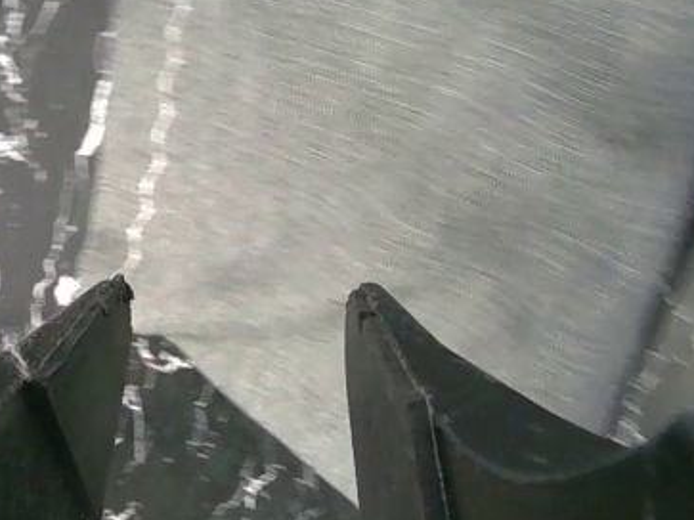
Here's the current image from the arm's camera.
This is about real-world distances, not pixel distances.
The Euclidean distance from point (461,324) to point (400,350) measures 0.167 metres.
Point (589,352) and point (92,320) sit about 0.165 metres from each other.
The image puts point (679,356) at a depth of 0.229 metres.
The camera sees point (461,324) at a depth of 0.271 metres.
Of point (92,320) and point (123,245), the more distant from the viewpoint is point (123,245).
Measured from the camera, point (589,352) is 0.244 metres away.
